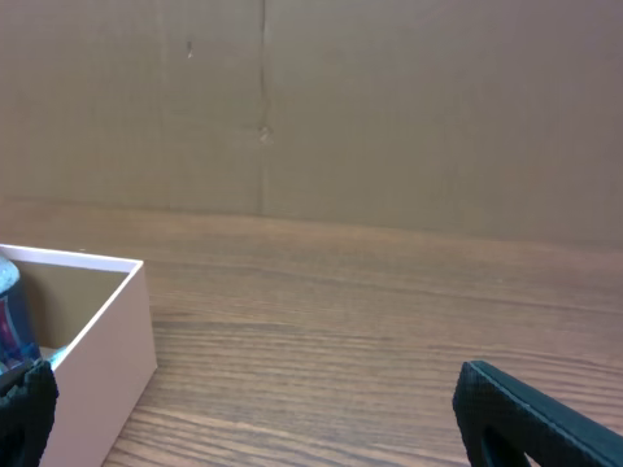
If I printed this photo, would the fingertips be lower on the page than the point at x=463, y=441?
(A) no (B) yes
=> (A) no
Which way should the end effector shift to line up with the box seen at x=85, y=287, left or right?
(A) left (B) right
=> (A) left
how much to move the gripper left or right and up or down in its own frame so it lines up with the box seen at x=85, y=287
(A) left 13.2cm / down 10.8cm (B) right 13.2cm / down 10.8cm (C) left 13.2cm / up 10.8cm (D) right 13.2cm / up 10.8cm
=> (A) left 13.2cm / down 10.8cm
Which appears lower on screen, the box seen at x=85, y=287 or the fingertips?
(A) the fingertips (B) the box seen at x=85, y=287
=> (A) the fingertips
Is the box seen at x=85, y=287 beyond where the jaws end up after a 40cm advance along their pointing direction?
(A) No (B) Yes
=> (A) No
